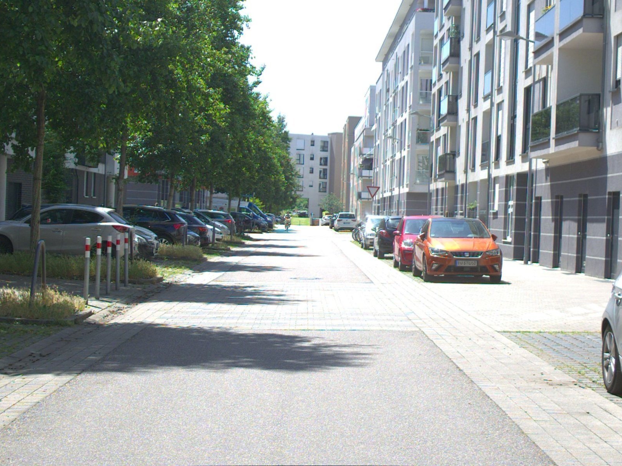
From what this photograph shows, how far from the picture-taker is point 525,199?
4827 cm

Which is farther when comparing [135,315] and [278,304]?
[278,304]

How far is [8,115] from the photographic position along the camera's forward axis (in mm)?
25484

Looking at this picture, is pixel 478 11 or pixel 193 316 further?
pixel 478 11

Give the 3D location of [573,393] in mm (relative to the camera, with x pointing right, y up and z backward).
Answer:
(2244, -1370, -11423)

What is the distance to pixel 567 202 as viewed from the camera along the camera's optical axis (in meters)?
39.0

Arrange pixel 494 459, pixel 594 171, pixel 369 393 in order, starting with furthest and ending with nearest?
1. pixel 594 171
2. pixel 369 393
3. pixel 494 459

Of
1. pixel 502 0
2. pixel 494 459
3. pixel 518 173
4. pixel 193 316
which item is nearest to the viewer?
pixel 494 459

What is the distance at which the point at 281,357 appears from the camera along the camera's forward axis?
13869mm

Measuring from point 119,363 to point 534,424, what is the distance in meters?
4.83

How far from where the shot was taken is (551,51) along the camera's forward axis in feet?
129

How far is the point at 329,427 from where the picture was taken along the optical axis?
9317mm

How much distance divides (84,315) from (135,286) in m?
6.88

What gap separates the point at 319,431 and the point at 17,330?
306 inches

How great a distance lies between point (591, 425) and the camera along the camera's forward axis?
9635 mm

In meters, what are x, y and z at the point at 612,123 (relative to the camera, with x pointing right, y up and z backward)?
(7.36, 2.67, -32.63)

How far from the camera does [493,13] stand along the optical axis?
57317 millimetres

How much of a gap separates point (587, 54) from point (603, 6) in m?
1.38

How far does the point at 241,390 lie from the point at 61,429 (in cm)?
241

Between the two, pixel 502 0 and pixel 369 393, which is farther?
pixel 502 0

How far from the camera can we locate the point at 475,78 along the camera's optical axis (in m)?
64.4

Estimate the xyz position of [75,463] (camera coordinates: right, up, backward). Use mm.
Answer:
(-1402, -1364, -7910)

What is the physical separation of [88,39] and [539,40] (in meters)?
29.5
